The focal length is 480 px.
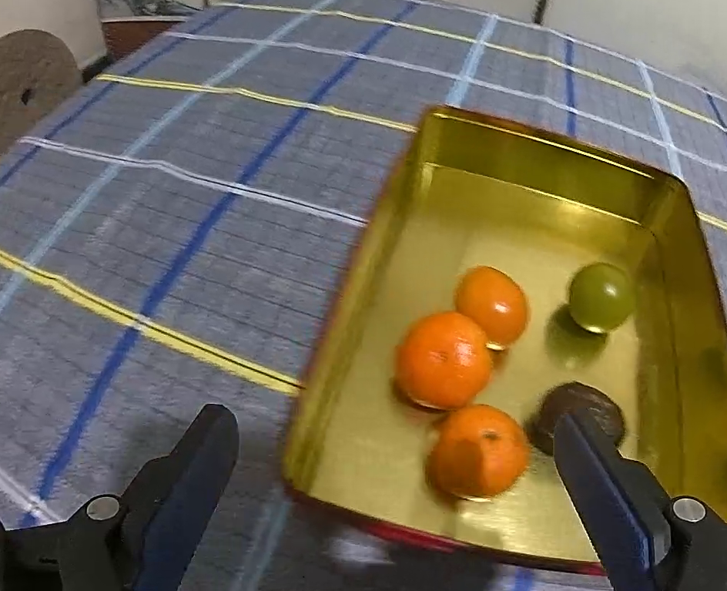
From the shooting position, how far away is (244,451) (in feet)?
0.618

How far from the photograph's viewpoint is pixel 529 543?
165 mm

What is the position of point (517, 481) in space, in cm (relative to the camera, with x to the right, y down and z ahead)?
(6.4, 8.0, 18.2)

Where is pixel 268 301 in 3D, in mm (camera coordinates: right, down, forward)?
(-48, 3, 236)

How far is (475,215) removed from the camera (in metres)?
0.278

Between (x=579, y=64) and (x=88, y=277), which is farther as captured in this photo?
(x=579, y=64)

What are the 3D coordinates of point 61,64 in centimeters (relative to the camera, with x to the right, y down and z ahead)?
(-100.7, -74.3, 118.6)

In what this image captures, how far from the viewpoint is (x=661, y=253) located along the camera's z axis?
0.262 m

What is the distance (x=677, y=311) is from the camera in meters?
0.228

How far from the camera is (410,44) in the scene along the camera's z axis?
1.438 ft

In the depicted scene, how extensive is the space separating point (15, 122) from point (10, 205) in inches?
50.03

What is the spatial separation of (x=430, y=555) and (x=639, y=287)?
19.7 centimetres

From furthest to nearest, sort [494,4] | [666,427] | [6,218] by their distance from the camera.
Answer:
[494,4] > [6,218] > [666,427]

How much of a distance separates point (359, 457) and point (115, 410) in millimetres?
114

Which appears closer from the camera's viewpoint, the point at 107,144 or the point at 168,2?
the point at 107,144

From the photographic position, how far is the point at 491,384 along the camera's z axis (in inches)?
8.27

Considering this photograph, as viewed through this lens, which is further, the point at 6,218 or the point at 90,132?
the point at 90,132

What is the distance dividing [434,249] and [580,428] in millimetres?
172

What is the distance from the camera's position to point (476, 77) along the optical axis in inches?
15.70

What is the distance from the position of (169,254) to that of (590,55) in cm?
51.8

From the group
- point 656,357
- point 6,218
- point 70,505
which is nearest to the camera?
point 70,505

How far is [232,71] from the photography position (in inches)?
15.25

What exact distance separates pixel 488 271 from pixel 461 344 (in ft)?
0.145
